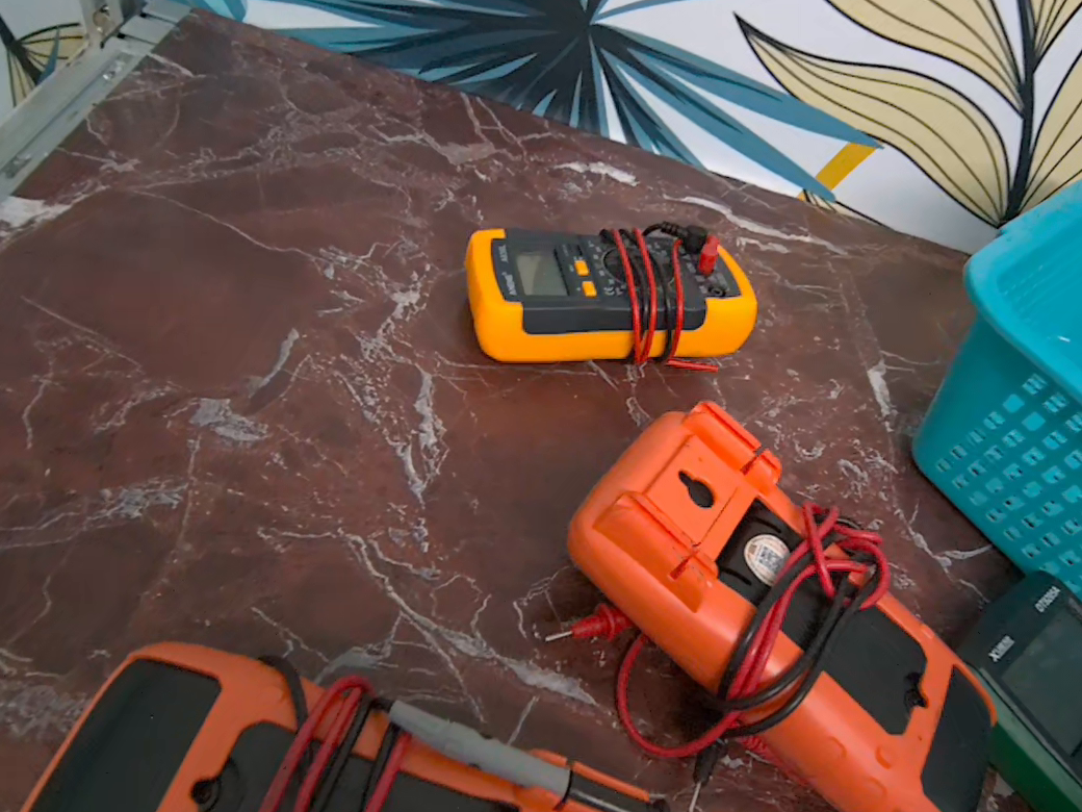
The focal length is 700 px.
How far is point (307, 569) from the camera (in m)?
0.271
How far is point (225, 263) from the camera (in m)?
0.346
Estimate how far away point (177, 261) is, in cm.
33.9
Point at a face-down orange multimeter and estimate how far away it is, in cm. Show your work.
Location: (691, 548)
Edges: (613, 465), (981, 781)
Size in pixels = sqrt((981 - 613)^2 + (781 - 465)^2) = 485 px
Real size: about 16.6 cm
Depth = focal length * real size / size in pixels = 700 * 16.6 / 485 = 24.0 cm
